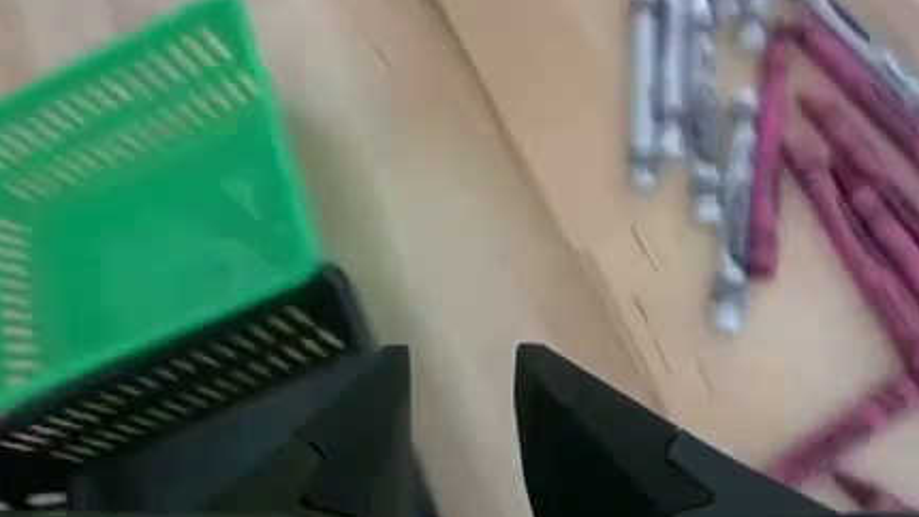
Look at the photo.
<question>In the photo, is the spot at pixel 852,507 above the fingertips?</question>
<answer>No.</answer>
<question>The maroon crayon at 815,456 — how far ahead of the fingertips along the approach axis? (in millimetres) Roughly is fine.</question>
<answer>Still 71 mm.</answer>
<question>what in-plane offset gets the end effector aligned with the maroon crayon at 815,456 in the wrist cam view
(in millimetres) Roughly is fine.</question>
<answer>Move 109 mm to the right and 71 mm down.</answer>
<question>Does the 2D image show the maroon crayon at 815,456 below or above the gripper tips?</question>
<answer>In the 2D image, the maroon crayon at 815,456 is below the gripper tips.</answer>
